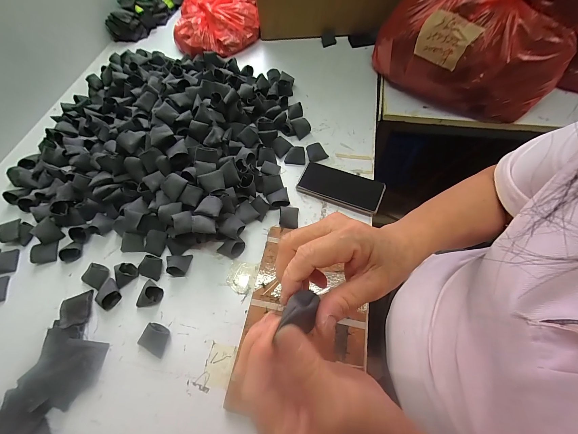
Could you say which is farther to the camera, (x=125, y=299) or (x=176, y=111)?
(x=176, y=111)

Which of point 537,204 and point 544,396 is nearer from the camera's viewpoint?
point 544,396

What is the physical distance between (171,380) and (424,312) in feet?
1.217

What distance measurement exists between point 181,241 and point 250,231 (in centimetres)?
12.2

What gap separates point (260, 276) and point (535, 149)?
1.257 feet

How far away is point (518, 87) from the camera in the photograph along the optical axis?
0.485 metres

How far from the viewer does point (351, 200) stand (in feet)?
1.711

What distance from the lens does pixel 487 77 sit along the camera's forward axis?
474 millimetres

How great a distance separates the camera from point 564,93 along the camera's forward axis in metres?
0.577

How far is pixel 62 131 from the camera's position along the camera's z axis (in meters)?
0.601

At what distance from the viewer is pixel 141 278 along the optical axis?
0.435 meters

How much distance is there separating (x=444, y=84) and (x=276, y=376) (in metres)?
0.619

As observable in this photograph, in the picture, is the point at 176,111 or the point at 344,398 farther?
the point at 176,111

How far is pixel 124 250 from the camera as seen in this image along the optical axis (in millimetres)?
463

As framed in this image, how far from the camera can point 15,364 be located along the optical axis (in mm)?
378

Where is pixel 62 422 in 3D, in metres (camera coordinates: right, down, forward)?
(-0.314, 0.285, 0.344)

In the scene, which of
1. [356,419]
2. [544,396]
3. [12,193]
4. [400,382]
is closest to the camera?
[356,419]

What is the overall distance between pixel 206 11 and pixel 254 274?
78.5 centimetres

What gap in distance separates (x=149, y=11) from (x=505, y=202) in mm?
1110

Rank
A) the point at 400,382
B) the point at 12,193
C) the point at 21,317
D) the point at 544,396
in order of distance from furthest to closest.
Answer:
the point at 12,193 → the point at 21,317 → the point at 400,382 → the point at 544,396

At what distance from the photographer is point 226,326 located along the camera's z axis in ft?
1.281

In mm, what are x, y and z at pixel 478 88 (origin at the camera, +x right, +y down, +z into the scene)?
(376, -255, 492)

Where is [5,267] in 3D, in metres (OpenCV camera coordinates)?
(-0.523, 0.094, 0.458)
